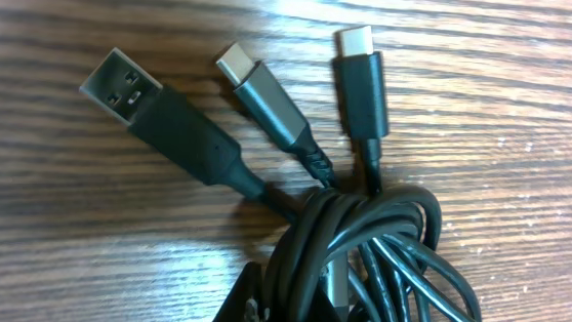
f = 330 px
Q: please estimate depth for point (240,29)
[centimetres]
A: 8.4 cm
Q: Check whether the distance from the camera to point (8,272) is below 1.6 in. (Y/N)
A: N
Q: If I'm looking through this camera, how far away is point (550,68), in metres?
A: 0.108 m
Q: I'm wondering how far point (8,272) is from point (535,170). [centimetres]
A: 17.4 cm
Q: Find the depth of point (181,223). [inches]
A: 3.9 in
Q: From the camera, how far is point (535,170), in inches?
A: 4.8 in
